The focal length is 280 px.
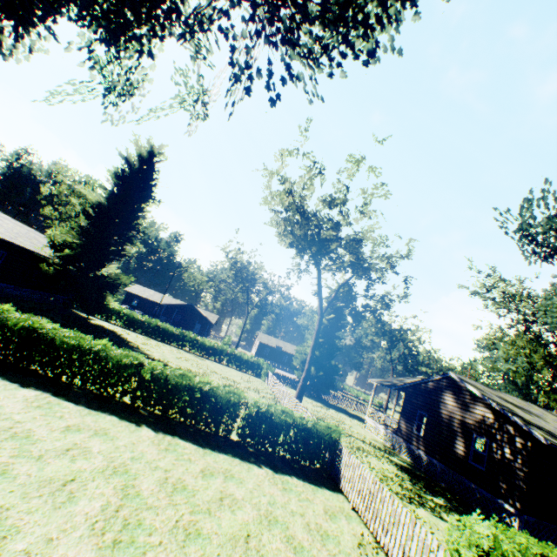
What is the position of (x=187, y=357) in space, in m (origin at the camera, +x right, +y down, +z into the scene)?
(-9.67, 8.38, 29.62)

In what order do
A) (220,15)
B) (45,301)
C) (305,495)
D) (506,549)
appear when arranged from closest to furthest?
(506,549)
(305,495)
(220,15)
(45,301)

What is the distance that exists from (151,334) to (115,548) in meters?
32.5

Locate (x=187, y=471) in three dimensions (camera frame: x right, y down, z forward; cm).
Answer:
(-259, 548, 792)

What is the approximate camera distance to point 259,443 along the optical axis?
11.3 m

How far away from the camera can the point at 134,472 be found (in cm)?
698

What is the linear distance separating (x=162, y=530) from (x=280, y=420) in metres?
6.41

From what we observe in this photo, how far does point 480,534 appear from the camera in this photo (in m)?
5.59

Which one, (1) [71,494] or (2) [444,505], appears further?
(2) [444,505]

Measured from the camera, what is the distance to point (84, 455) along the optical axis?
6883mm

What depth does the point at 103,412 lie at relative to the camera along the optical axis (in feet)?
31.4

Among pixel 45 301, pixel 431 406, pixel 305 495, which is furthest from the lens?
pixel 45 301

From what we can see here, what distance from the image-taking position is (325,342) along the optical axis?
37.1 metres

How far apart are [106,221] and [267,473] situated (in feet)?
88.2

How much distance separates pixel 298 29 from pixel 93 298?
102ft

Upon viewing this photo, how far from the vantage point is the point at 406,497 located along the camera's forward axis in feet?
41.2

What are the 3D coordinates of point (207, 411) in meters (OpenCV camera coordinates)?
(-2.79, 5.22, 10.95)

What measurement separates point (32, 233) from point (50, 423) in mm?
29415

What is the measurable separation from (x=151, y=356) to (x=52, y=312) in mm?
11547

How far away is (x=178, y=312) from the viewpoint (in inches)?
2530

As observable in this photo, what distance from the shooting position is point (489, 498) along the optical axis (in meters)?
14.3

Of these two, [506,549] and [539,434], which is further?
[539,434]

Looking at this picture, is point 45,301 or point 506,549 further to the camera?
point 45,301
